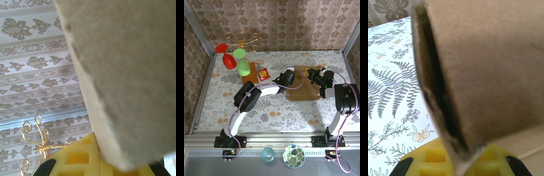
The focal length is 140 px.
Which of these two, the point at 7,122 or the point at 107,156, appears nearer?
the point at 107,156

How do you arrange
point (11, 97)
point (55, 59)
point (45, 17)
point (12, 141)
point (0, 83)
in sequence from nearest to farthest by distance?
point (45, 17), point (55, 59), point (0, 83), point (11, 97), point (12, 141)

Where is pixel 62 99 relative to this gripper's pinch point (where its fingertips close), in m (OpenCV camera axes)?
(-0.148, 0.028, 0.704)

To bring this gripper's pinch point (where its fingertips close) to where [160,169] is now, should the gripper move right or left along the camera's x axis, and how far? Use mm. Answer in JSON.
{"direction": "right", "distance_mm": 20}

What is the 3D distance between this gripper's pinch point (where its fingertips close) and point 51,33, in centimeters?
38.7

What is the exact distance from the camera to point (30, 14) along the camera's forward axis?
357 mm

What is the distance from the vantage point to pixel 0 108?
0.78 m

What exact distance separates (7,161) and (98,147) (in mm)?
990

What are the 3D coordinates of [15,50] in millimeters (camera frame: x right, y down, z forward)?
(-221, -114, 449)

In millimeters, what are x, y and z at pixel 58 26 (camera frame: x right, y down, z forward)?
(-79, -168, 394)

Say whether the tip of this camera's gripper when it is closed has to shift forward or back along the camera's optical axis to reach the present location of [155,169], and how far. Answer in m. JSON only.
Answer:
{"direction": "back", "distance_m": 0.040}

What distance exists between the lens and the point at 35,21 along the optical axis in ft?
1.23

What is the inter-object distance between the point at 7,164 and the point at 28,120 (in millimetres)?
258

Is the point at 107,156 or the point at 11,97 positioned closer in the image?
the point at 107,156

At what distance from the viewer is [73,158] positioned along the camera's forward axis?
0.07 metres

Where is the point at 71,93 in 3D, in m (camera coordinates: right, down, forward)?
(-0.087, 0.027, 0.748)

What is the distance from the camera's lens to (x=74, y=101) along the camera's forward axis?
0.85 metres

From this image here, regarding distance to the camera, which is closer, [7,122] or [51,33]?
[51,33]

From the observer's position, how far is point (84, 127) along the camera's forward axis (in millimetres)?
908

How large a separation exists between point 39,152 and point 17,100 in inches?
13.99

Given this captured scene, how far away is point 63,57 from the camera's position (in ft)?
1.67

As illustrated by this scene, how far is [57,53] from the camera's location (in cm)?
48.4

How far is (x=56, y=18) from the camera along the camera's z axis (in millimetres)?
374

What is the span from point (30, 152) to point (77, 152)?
0.93 metres

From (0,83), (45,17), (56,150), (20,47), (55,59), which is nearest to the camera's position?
(45,17)

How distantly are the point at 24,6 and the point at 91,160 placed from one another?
38.2 centimetres

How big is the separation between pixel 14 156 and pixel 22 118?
0.22 meters
